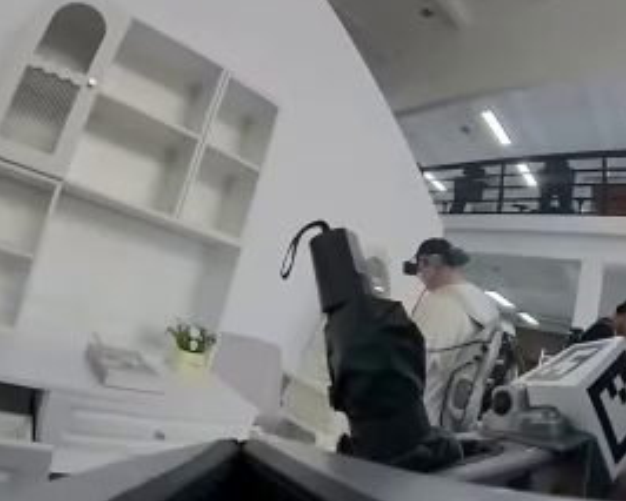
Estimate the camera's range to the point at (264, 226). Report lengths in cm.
Its depth is about 179.3 centimeters.

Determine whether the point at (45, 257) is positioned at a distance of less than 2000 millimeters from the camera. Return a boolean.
True

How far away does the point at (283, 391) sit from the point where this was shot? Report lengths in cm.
Roughly 184.1 centimeters.

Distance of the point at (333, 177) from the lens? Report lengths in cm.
213.4 centimeters.

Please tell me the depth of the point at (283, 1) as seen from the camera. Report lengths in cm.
It's roughly 185.4 centimeters from the lens.

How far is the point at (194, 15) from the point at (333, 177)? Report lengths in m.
Roughly 1.166 meters.

